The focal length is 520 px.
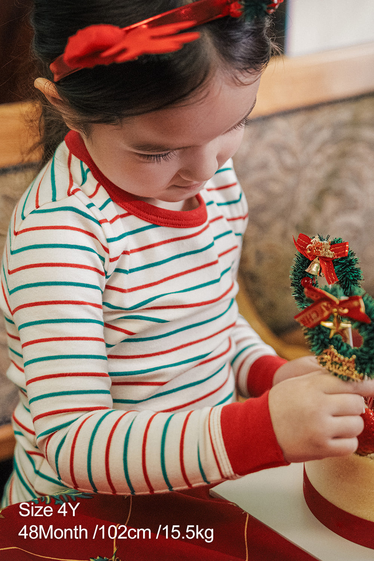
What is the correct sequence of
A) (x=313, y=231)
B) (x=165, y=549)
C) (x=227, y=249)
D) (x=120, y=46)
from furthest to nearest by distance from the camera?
(x=313, y=231), (x=227, y=249), (x=165, y=549), (x=120, y=46)

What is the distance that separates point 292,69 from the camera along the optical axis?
0.97 meters

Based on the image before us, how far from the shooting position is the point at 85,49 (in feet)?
1.30

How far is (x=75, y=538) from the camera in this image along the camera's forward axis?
0.47 m

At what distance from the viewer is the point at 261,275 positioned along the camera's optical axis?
102cm

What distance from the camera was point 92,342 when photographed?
50 cm

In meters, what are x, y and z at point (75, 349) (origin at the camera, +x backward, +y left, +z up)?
(-0.49, 0.11, -0.07)

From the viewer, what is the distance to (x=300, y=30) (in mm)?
1302

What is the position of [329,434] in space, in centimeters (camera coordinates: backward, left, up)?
(-40, -11, -12)

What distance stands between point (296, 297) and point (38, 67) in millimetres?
371

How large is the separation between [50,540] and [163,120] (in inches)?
15.2

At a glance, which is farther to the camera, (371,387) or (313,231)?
(313,231)

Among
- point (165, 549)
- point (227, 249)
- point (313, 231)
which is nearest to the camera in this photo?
point (165, 549)

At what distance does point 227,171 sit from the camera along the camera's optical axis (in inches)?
29.0

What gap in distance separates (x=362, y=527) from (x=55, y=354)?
0.31 m

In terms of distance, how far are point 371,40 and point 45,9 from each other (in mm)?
955

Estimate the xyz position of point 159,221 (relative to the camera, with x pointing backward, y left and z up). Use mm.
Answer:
(-598, 31, 68)

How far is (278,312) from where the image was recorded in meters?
1.05

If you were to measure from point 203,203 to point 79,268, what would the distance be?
0.72 ft

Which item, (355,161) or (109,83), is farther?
(355,161)

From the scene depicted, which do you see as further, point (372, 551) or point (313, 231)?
point (313, 231)

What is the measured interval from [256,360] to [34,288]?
13.8 inches

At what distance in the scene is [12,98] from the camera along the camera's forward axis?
2.57 feet
